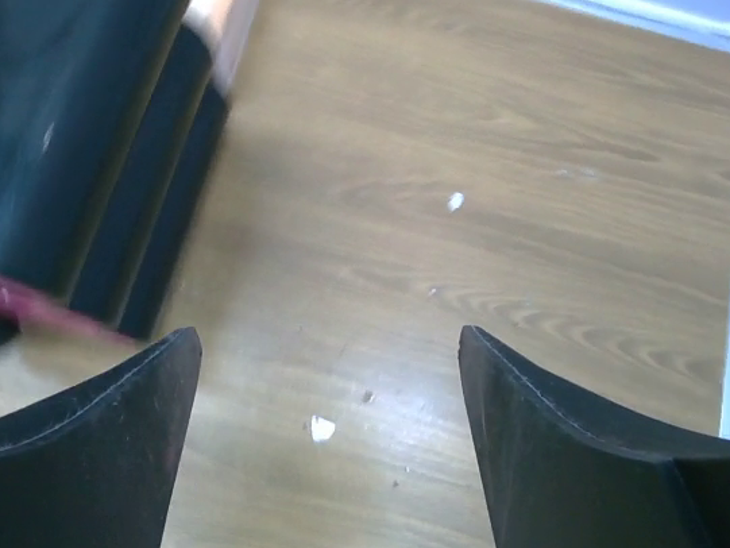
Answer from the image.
(1) If you measured from the camera, would point (118, 42) or point (676, 20) be closer? Tell me briefly.
Solution: Point (118, 42), by the look of it.
(2) the camera and point (120, 374) less than 2 inches apart? True or false?
Solution: false
(3) With point (96, 273) as zero, what's the depth of point (254, 123)? Tell me briefly.
Solution: 7.3 inches more distance.
